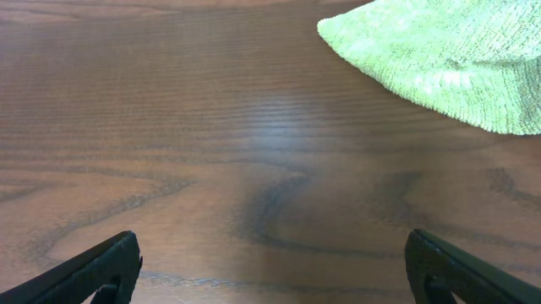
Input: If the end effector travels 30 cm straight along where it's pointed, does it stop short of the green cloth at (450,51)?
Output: no
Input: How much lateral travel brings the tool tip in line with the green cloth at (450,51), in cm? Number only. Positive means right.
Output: 14.1
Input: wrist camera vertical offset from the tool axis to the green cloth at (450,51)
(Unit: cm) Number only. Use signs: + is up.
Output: 5.4
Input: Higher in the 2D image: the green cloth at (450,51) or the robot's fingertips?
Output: the green cloth at (450,51)
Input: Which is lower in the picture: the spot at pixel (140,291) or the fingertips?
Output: the spot at pixel (140,291)
